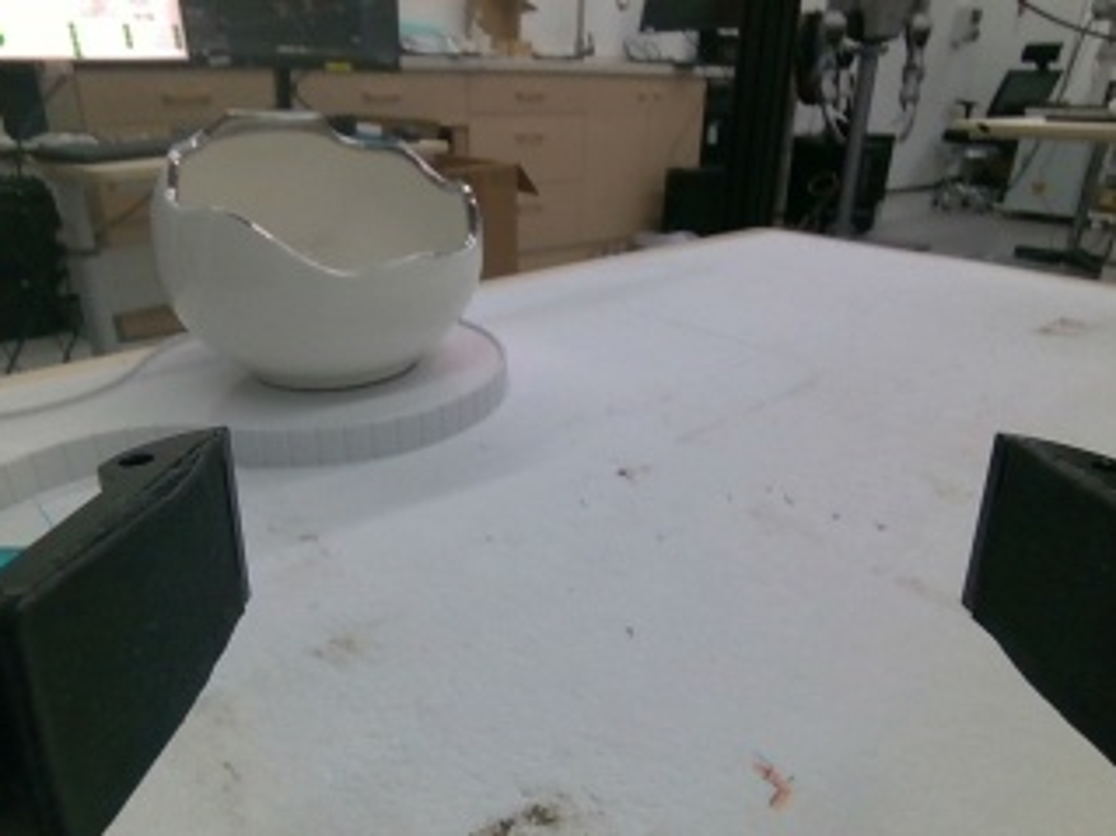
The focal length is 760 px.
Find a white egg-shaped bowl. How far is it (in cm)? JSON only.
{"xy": [313, 232], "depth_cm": 35.9}
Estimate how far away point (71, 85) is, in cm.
215.7
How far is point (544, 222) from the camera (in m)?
3.203
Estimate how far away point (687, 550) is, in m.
0.239
